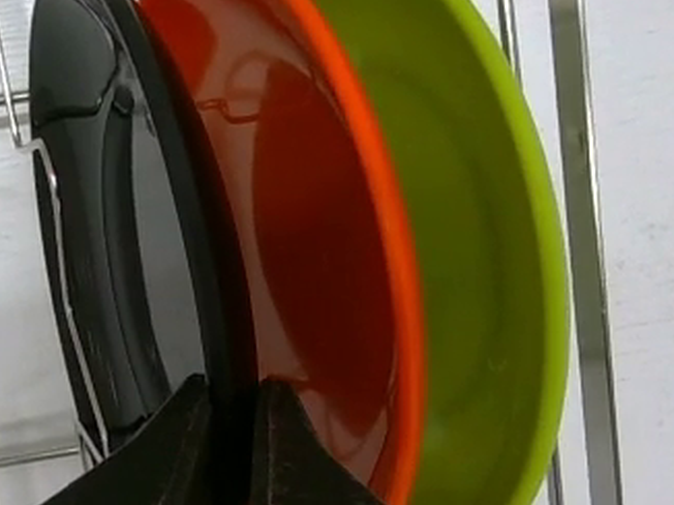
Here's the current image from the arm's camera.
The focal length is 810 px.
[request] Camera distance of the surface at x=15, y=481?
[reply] 27.0 cm from the camera.
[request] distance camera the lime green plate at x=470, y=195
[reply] Close to 16.5 cm.
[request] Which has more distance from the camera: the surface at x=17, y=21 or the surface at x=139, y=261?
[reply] Farther: the surface at x=17, y=21
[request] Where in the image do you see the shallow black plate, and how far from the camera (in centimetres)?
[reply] x=108, y=195, 19.1 cm
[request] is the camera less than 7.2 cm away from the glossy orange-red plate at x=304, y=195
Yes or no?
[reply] no
